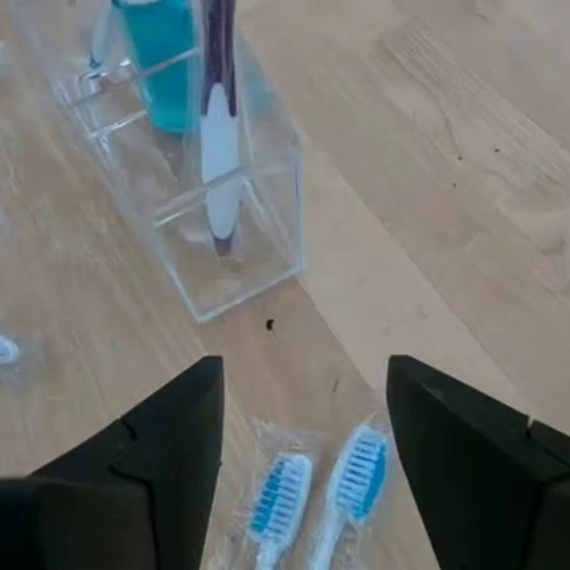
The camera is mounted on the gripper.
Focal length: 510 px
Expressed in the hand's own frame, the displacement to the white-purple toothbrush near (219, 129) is 2.4cm to the left, 4.4cm up and 9.9cm forward.
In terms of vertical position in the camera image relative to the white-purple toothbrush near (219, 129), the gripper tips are further down.
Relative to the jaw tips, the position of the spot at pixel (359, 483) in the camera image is lower.
